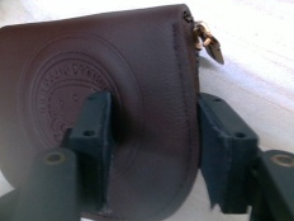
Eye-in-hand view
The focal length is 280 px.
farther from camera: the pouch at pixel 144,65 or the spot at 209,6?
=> The spot at 209,6
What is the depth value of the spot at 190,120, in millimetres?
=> 92 millimetres
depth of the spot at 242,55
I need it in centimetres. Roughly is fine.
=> 14 centimetres
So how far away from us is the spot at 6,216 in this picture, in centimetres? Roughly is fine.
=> 6 centimetres
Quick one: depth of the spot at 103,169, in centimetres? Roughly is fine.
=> 7 centimetres
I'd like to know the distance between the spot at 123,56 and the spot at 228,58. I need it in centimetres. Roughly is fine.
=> 7 centimetres
